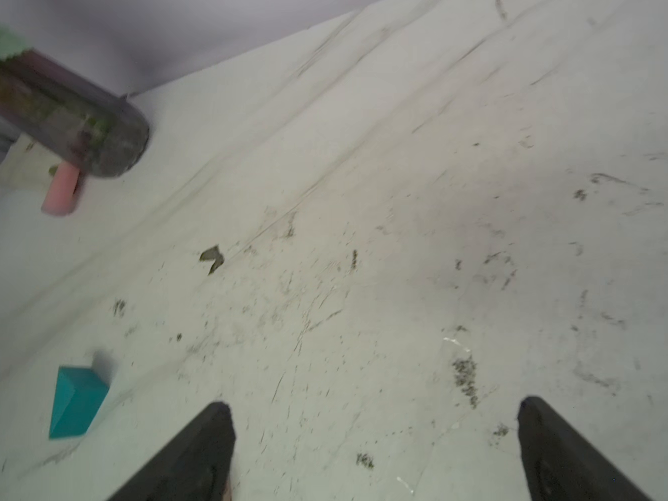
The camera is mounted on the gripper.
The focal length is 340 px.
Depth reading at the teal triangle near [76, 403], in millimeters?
335mm from the camera.

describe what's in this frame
A scuffed white marble-patterned surface with a small teal angular block at the left, and a dark translucent cylinder and a pink object near the upper left corner.

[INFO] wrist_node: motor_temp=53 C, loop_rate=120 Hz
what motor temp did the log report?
The log reported a motor temp of 53 C.

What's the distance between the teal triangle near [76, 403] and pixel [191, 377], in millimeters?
Somewhere around 107mm.

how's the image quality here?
Dim and slightly soft

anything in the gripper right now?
No, nothing is visible between the two dark fingers.

